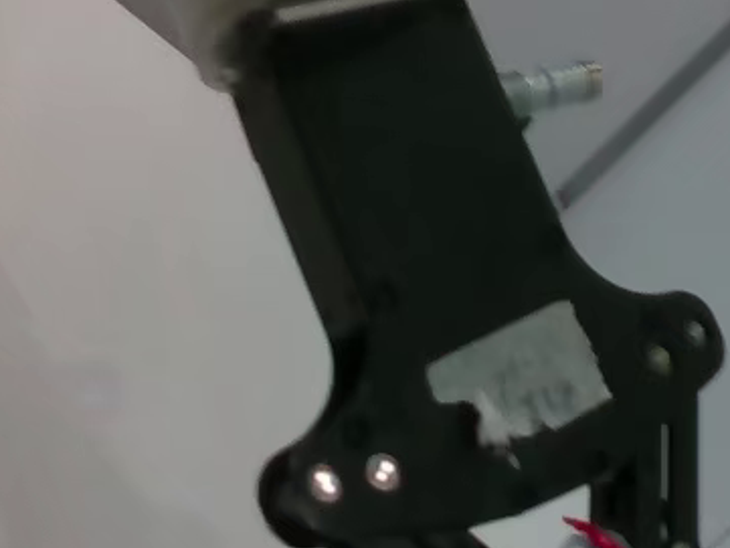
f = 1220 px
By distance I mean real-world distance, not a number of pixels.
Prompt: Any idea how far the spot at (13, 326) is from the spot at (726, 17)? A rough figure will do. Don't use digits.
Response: thirty inches

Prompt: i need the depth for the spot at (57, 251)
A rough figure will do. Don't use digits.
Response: nineteen inches

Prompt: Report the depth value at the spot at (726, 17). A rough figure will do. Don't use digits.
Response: forty-one inches

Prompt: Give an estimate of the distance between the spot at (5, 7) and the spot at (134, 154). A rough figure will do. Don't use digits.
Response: four inches

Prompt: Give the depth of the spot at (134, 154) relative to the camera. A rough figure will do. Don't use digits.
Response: twenty-four inches

